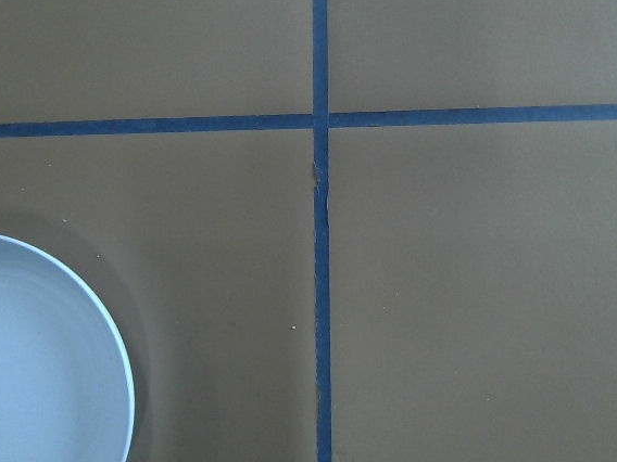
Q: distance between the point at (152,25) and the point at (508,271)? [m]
0.30 metres
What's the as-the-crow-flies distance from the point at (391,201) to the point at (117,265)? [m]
0.20 metres
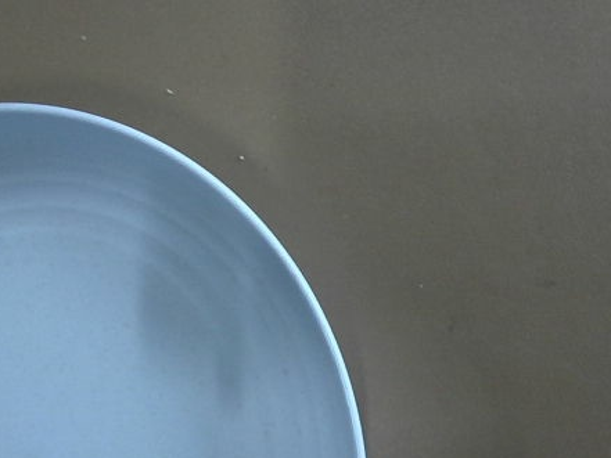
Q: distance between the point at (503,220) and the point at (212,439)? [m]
0.12 metres
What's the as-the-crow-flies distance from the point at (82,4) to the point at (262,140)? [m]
0.08 metres
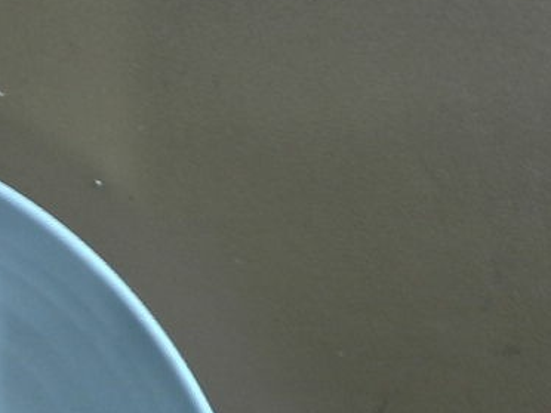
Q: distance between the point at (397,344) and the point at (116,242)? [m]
0.07 metres
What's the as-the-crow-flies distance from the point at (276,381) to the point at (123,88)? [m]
0.08 metres
